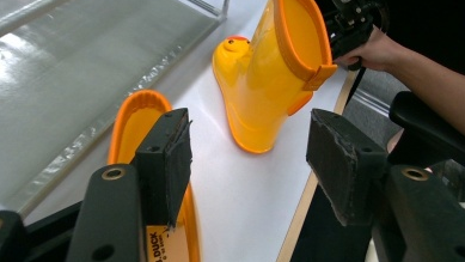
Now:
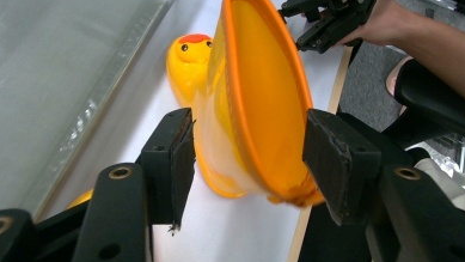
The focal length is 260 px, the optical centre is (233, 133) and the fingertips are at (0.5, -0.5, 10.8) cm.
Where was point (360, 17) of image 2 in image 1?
[362, 36]
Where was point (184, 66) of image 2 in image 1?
[228, 54]
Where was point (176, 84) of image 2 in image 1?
[220, 66]
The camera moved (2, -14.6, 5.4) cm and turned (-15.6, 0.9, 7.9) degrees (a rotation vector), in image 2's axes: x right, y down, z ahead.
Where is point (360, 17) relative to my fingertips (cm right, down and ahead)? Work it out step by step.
Match in image 1: (362, 36)
Lens distortion: small
Without the rotation = (362, 36) rotated by (15.6, -0.9, -7.9) degrees = (356, -76)
Shift in y = -76 - 17 = -93 px
Pixels from centre = -76 - 133 = -209 px
Depth = (focal length × move down - pixels from centre × move ahead) / shift = (260 × (-14.6) - (-209) × 5.4) / (-93) = (-3796 - (-1128.6)) / (-93) = -2667.4 / (-93) = 28.7 cm
Right of the camera ≈ 14.2 cm
Down from the camera ≈ -12.9 cm
Offset = (right, down, depth) - fingertips = (14.2, -12.9, 28.7) - (0.5, -0.5, 10.8) = (13.7, -12.4, 17.9) cm
Between the fingers? no
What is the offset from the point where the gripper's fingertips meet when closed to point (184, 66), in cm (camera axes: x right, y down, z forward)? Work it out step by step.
Match in image 1: (228, 54)
Lens distortion: small
Without the rotation = (228, 54) rotated by (15.6, -0.9, -7.9) degrees = (205, -30)
Shift in y = -30 - 66 = -96 px
Pixels from centre = -30 - 133 = -163 px
Depth = (focal length × move down - pixels from centre × move ahead) / shift = (260 × (-14.6) - (-163) × 5.4) / (-96) = (-3796 - (-880.2)) / (-96) = -2915.8 / (-96) = 30.4 cm
Right of the camera = (x - centre x) × depth / focal length = (184 - 233) × 30.4 / 260 = -5.7 cm
Down from the camera = (y - centre y) × depth / focal length = (66 - 133) × 30.4 / 260 = -7.8 cm
Offset = (right, down, depth) - fingertips = (-5.7, -7.8, 30.4) - (0.5, -0.5, 10.8) = (-6.2, -7.3, 19.6) cm
Between the fingers? no
